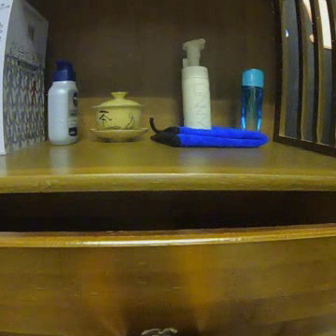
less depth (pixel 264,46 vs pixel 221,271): Pixel 221,271
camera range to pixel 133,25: 0.56 m
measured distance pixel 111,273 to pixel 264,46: 0.65 m
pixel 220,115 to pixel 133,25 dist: 0.28 m
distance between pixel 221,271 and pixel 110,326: 0.05 m
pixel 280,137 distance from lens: 0.56 m
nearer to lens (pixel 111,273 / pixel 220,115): Pixel 111,273
